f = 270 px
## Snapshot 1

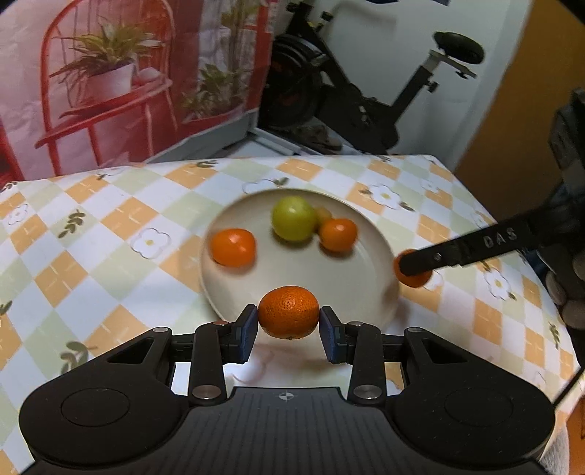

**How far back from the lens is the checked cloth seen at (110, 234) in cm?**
26.0 cm

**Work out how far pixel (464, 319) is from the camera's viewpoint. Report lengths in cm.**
27.0 cm

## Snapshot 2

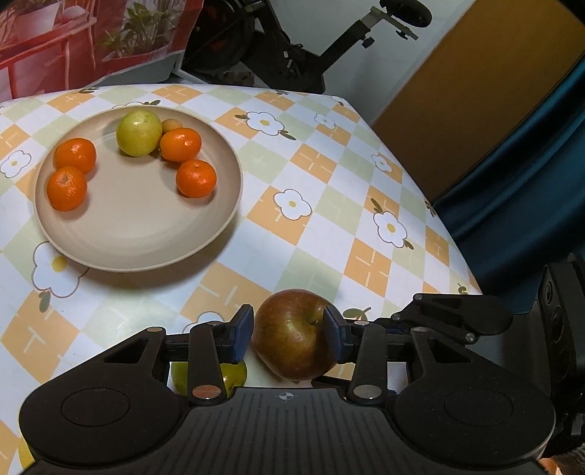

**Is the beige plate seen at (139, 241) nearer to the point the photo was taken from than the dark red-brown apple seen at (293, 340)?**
no

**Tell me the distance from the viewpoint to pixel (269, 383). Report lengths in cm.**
18.8 cm

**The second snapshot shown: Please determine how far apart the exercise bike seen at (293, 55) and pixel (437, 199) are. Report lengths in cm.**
72.2 cm

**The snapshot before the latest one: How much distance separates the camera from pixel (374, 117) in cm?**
102.3 cm

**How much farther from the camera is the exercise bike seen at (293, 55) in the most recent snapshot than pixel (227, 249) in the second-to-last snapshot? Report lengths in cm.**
57.1 cm

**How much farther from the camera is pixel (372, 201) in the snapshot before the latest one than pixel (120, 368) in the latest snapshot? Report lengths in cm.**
31.2 cm

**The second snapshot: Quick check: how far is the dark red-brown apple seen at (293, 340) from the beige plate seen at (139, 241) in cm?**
14.3 cm

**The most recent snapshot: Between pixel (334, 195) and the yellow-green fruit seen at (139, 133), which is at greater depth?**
pixel (334, 195)

